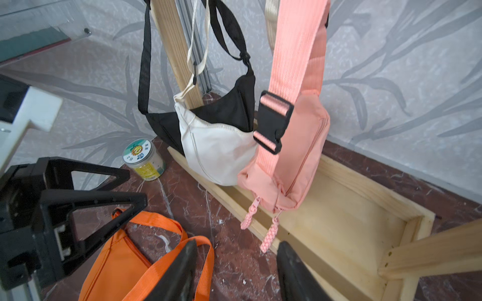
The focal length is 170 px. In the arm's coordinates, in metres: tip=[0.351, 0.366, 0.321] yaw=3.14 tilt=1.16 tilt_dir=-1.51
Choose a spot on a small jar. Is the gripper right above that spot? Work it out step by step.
Small jar: pixel (144, 158)
Spot straight below the gripper: (257, 286)
Error right in the image ≈ -0.268 m
Error up in the image ≈ 0.243 m
Image right, in the arm's axes = (cos(yaw), sin(yaw)) = (cos(3.14), sin(3.14)) = (-1.000, 0.002)
Image up, in the arm's axes = (-sin(yaw), cos(yaw)) = (-0.002, -1.000)
Move = error right × image right + error up × image up = -0.268 × (-1.000, 0.002) + 0.243 × (-0.002, -1.000) = (0.268, -0.244) m
Goal = tip + move = (0.351, 0.366) + (0.268, -0.244) = (0.619, 0.122) m
Distance to move = √(0.268² + (-0.244)²) = 0.362 m
Lined up (within 0.02 m)? 0.362 ≥ 0.02, so no
